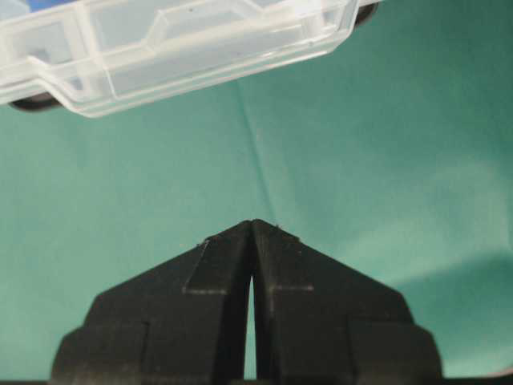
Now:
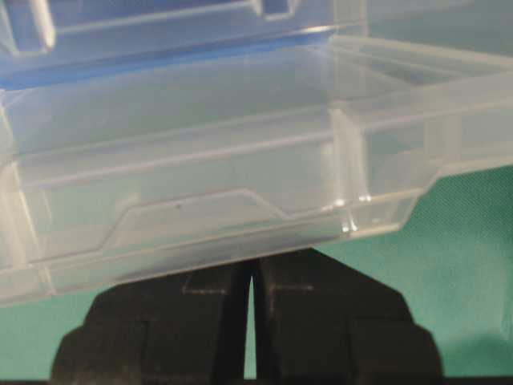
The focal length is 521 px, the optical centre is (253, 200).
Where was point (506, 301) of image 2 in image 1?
[512, 186]
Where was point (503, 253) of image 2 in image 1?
[501, 139]
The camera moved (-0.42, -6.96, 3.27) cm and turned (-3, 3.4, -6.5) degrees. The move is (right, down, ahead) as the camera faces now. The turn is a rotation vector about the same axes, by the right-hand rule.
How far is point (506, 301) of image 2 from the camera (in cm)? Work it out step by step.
Match in image 1: (512, 186)
Lens distortion: small
Without the rotation = (512, 186) rotated by (3, -3.4, 6.5) degrees = (476, 186)
Disparity in y = 186 - 301 = -115 px
Pixels from centre = 186 - 200 = -14 px
Depth = (focal length · move down - pixels from centre · move ahead) / disparity = (521 · (-6.96) - (-14) · 3.27) / (-115) = (-3626.16 - (-45.78)) / (-115) = -3580.38 / (-115) = 31.1 cm
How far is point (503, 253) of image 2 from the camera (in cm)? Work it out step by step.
Match in image 1: (501, 139)
Lens distortion: small
Without the rotation = (501, 139) rotated by (3, -3.4, 6.5) degrees = (472, 139)
Disparity in y = 139 - 253 = -114 px
Pixels from centre = 139 - 200 = -61 px
Depth = (focal length · move down - pixels from centre · move ahead) / disparity = (521 · (-6.96) - (-61) · 3.27) / (-114) = (-3626.16 - (-199.47)) / (-114) = -3426.69 / (-114) = 30.1 cm
